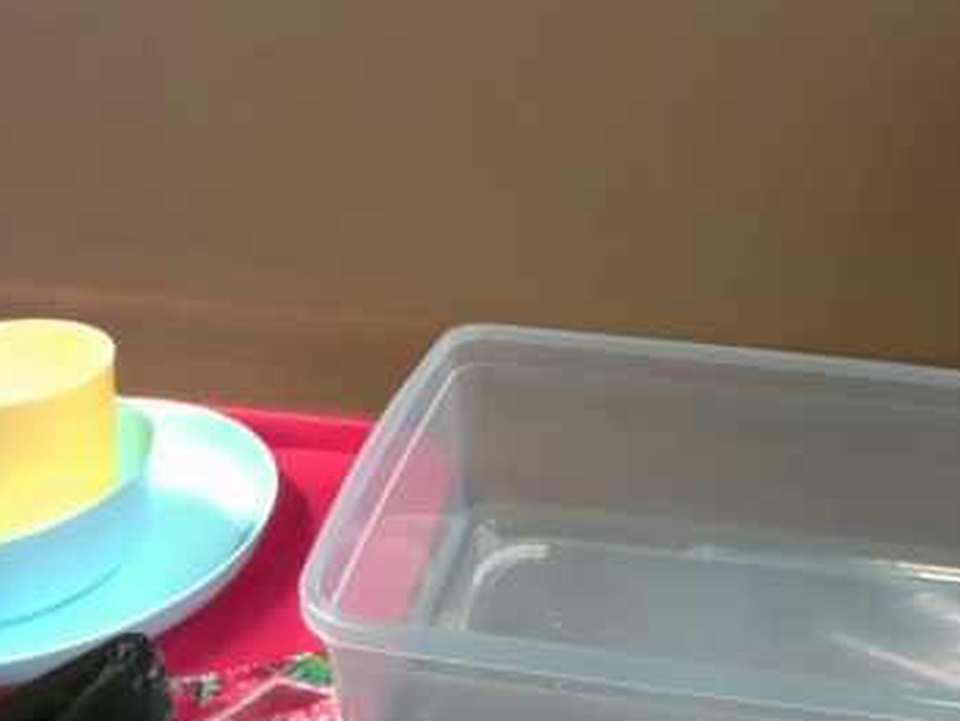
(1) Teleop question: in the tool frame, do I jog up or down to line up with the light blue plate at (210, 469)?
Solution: Move the gripper down.
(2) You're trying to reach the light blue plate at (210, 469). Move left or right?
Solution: The answer is left.
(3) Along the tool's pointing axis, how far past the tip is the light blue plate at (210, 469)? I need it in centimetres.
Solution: Roughly 28.7 cm ahead of the tips.
